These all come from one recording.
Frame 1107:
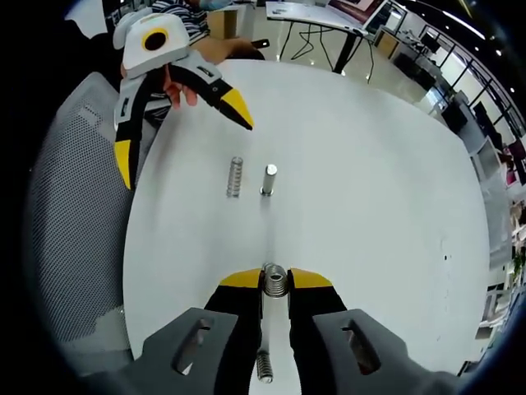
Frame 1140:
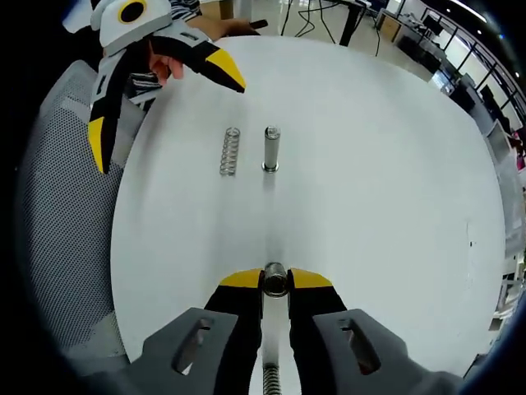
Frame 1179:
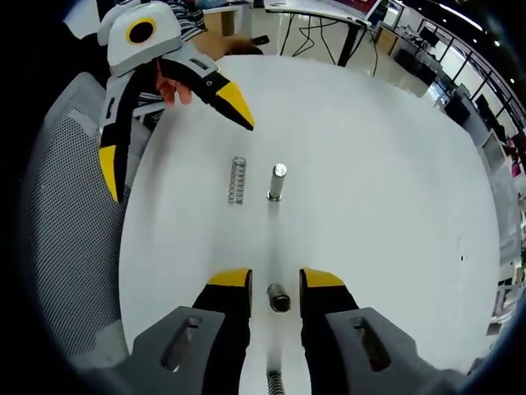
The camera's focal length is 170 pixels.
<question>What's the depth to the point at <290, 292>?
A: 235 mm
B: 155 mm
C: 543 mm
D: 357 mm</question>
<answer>B</answer>
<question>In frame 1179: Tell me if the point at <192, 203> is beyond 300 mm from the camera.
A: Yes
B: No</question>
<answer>B</answer>
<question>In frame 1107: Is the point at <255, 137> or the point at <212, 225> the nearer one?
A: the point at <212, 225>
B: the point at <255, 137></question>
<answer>A</answer>
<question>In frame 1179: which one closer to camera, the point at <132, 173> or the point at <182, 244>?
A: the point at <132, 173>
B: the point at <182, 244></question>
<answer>B</answer>
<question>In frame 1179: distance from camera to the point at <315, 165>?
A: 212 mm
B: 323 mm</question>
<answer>A</answer>
